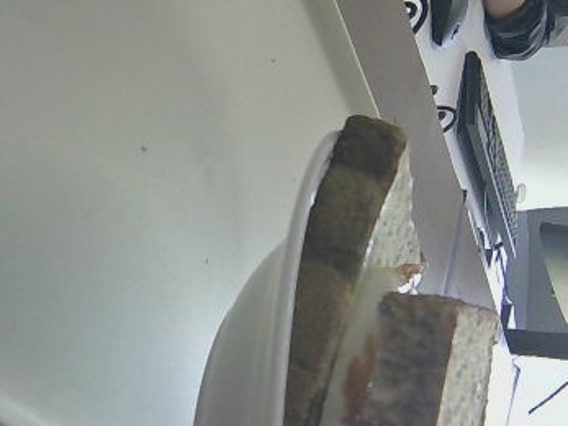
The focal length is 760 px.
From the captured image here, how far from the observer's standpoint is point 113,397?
26.3 cm

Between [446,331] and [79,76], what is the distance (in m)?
0.146

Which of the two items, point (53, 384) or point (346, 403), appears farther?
point (53, 384)

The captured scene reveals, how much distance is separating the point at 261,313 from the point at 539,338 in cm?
112.5

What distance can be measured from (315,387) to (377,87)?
0.382m

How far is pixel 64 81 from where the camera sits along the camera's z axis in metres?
0.235

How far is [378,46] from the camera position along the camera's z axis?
1.690ft

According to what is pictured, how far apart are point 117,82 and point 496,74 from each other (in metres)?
1.214

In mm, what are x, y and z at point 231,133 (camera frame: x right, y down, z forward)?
(-23, -35, 335)

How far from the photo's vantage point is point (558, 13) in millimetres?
1332

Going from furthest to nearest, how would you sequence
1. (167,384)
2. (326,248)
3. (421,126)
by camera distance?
(421,126), (167,384), (326,248)

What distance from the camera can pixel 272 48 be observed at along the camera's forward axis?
1.207 ft

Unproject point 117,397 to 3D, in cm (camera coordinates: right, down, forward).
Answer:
(-5.9, 6.5, 26.5)

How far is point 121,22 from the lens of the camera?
0.261m

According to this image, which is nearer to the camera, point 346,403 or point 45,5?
point 346,403

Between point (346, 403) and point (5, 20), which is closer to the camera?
point (346, 403)

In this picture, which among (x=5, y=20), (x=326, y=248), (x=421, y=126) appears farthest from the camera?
(x=421, y=126)

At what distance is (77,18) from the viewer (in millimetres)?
240

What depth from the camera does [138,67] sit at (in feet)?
0.890

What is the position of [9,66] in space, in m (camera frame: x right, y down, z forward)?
(-0.079, -0.042, 0.213)

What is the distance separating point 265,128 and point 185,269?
93 mm

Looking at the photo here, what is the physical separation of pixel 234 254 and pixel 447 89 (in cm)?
81.4

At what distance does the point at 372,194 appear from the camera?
0.178m
